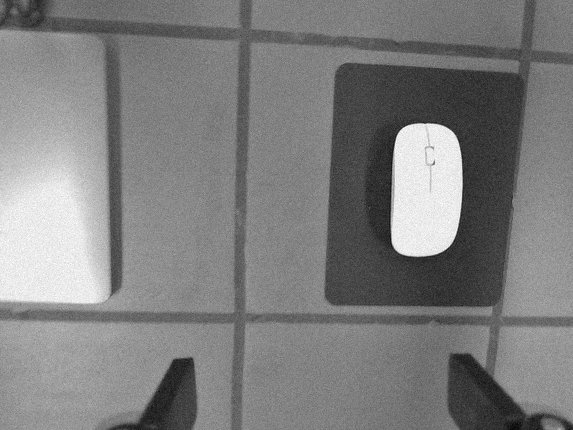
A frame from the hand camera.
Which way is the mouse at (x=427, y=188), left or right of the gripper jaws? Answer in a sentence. The lateral correction needed for the mouse at (x=427, y=188) is to the right.
